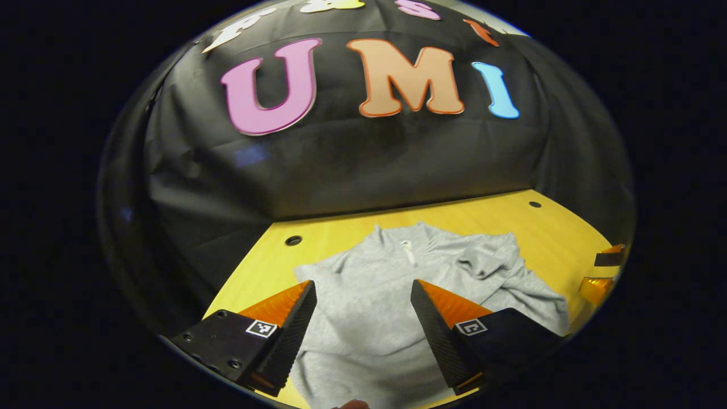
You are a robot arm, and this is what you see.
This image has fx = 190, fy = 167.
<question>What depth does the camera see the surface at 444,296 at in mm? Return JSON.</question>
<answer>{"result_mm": 103}</answer>
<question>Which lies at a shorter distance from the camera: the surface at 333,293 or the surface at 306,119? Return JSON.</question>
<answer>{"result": "surface at 333,293"}</answer>
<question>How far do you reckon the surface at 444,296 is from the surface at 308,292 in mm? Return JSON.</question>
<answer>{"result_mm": 99}</answer>
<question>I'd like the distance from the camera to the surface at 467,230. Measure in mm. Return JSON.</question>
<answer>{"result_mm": 434}</answer>
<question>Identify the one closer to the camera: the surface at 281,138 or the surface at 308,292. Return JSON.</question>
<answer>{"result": "surface at 308,292"}</answer>
